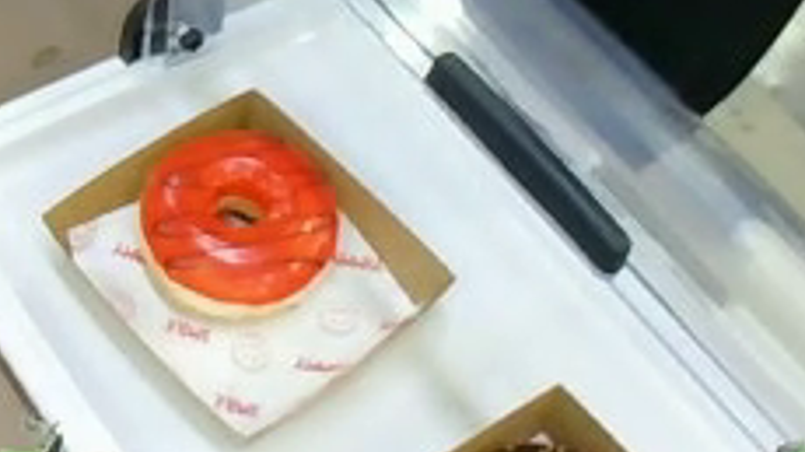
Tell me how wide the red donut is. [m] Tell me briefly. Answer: The width of the red donut is 0.088 meters.
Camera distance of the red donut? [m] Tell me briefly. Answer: The red donut lies at roughly 0.569 meters from the camera.
